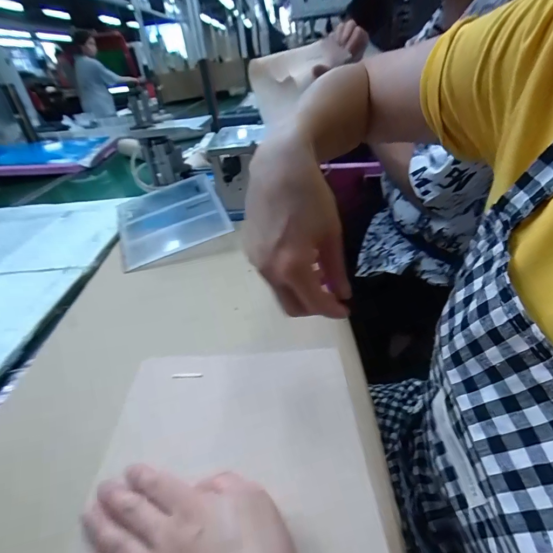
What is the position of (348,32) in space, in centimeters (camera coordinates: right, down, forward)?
(14.3, -48.4, 66.1)

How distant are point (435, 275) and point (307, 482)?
578mm

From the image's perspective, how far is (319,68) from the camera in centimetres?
55.1

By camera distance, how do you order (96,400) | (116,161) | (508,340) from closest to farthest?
(508,340)
(96,400)
(116,161)

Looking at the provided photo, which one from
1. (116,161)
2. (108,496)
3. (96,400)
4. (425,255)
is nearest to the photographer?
(108,496)

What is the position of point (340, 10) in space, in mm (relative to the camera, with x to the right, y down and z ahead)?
(395, -1645, 2064)

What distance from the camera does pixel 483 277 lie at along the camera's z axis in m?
0.21

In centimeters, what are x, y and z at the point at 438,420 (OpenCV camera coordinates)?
(11.4, 10.1, 23.6)

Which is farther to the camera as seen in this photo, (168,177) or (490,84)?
(168,177)

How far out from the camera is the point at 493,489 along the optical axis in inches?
6.79

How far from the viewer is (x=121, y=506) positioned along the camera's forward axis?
22.5 cm

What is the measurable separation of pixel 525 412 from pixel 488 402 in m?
0.02

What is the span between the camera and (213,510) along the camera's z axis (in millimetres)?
200

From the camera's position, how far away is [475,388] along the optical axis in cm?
19.7

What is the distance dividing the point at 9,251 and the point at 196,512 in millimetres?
635

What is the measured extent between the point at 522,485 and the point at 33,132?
203.4 cm

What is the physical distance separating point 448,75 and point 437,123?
3.3 centimetres

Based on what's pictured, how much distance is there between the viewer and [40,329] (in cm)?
42.8

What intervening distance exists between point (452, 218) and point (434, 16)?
0.39m

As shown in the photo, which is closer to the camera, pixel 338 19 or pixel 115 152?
pixel 115 152

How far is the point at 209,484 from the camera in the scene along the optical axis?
0.741 feet

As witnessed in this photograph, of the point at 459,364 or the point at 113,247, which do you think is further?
the point at 113,247

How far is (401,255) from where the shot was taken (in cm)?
73.3
